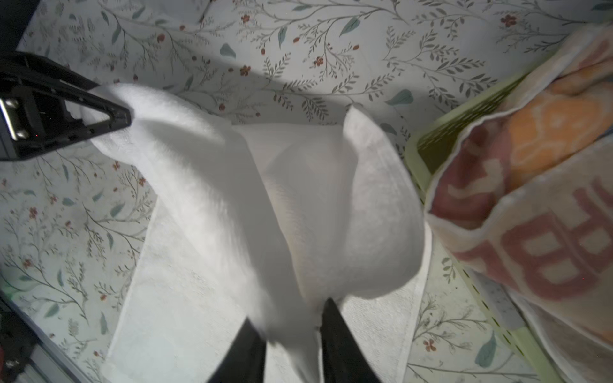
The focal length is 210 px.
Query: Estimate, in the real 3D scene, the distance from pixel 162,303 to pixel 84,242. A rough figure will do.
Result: 7 inches
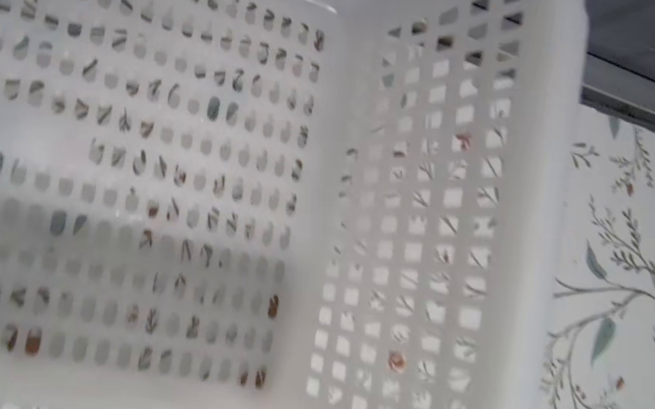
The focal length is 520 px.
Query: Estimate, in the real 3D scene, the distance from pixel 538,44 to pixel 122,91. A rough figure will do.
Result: 6 inches
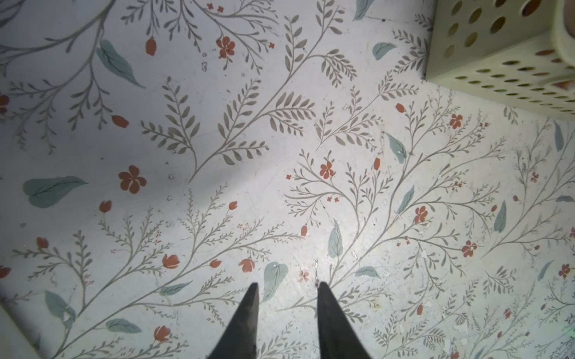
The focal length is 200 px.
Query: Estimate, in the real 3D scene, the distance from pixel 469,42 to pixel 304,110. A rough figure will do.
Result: 5 inches
